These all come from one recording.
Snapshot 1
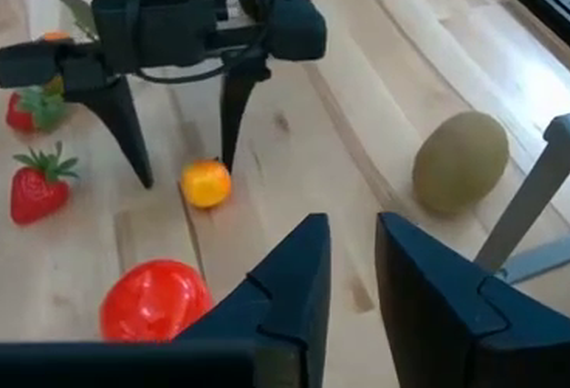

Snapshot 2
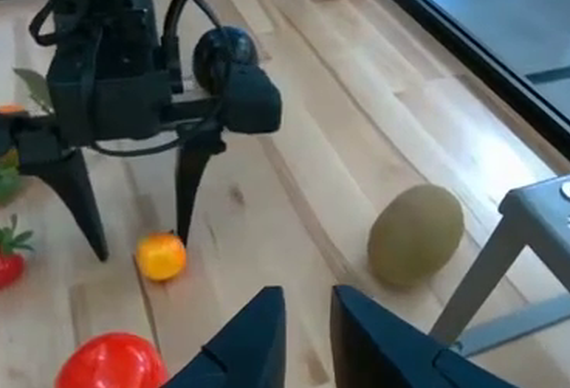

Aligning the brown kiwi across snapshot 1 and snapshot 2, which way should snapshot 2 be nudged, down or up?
up
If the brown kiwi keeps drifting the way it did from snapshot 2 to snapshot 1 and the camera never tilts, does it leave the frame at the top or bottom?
top
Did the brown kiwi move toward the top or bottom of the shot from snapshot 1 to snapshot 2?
bottom
